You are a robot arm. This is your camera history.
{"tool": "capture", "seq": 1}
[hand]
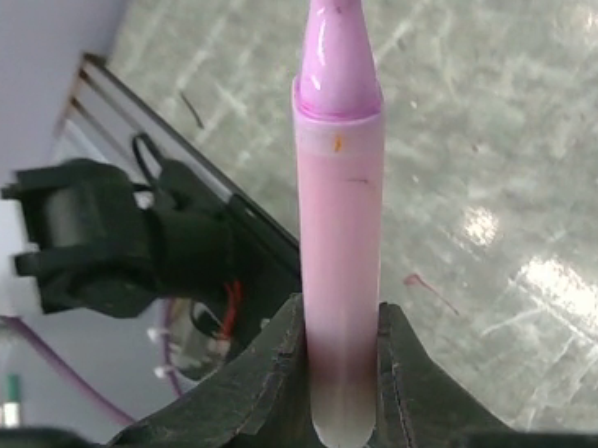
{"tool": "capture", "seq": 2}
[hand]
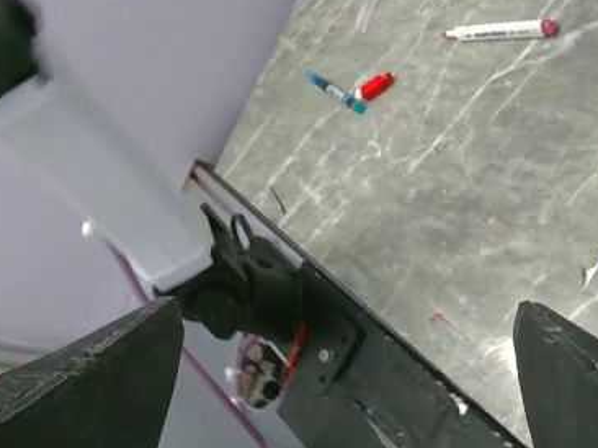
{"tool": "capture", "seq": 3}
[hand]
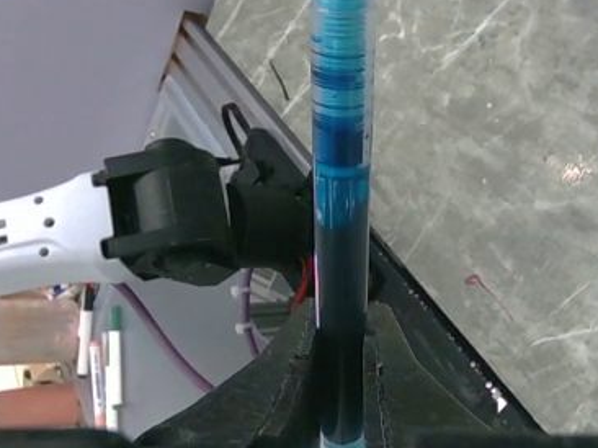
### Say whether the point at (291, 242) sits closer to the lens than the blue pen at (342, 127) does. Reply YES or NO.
NO.

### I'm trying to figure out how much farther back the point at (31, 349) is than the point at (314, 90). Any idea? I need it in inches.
30.2 inches.

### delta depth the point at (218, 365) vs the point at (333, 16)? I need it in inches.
20.5 inches.

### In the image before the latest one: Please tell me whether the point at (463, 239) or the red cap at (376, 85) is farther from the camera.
The red cap at (376, 85).

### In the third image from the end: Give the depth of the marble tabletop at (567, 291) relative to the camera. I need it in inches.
11.9 inches.

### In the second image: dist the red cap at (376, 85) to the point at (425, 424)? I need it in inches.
12.3 inches.

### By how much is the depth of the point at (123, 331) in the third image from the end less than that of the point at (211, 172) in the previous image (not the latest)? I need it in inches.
9.4 inches.

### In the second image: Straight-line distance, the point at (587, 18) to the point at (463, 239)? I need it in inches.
7.4 inches.

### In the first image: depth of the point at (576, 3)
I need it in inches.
12.2 inches.

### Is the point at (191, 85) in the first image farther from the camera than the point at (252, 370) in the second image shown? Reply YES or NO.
NO.

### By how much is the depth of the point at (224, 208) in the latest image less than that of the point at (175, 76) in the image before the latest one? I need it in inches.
13.8 inches.

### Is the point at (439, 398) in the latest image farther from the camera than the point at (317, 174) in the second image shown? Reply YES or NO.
NO.

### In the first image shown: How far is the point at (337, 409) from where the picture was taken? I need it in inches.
5.2 inches.

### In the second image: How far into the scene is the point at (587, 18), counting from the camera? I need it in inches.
18.0 inches.

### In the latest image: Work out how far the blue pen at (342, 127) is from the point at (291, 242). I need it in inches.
14.8 inches.

